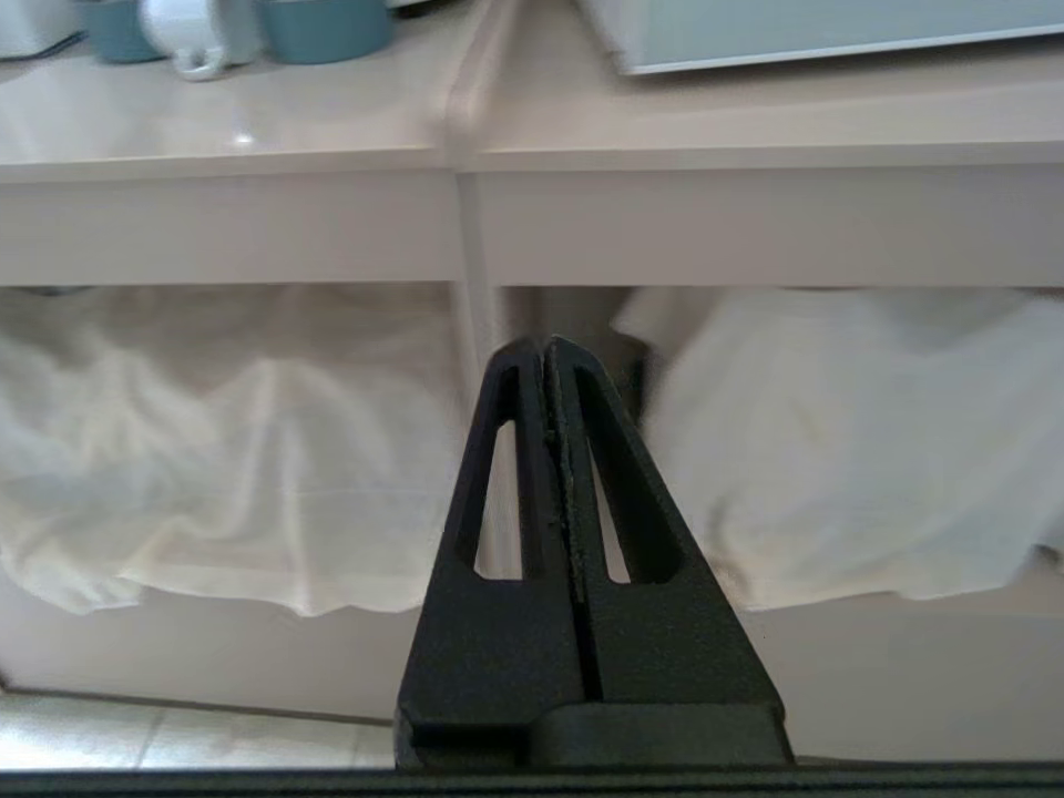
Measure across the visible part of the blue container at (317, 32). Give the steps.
Real size ≈ 10.7 cm
Opposite edges: (265, 32), (392, 32)
Apparent size = 392 - 265 = 127 px
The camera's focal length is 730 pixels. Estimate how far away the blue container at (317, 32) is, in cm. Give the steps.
Distance = focal length · real size / apparent size = 730 · 10.7 / 127 = 61.5 cm
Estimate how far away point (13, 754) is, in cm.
107.4
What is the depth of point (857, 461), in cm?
69.0
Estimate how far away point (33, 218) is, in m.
0.527
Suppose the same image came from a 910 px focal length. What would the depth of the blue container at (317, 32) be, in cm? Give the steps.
Distance = focal length · real size / apparent size = 910 · 10.7 / 127 = 76.7 cm
